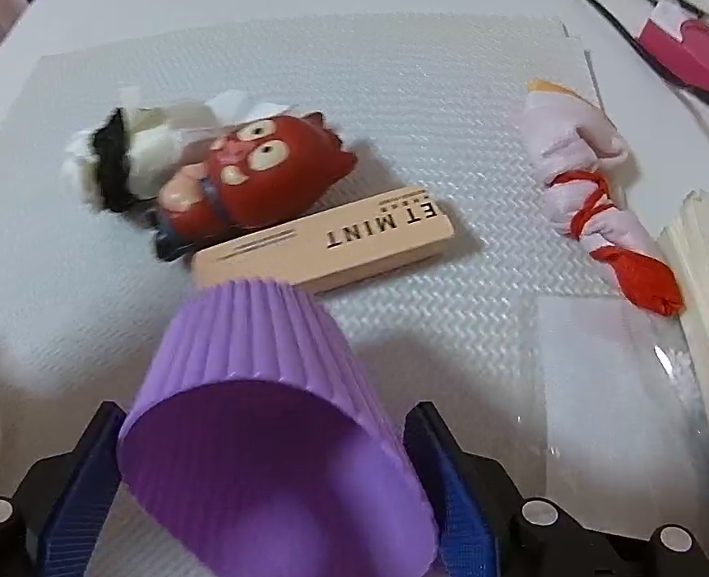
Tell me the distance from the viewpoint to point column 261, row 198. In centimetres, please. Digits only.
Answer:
17.2
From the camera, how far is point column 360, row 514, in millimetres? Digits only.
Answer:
112
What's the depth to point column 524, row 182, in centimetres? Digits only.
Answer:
20.0
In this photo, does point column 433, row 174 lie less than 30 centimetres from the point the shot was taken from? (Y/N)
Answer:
Y
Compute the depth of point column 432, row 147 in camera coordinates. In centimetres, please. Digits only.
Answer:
21.2
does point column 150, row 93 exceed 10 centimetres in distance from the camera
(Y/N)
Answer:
Y
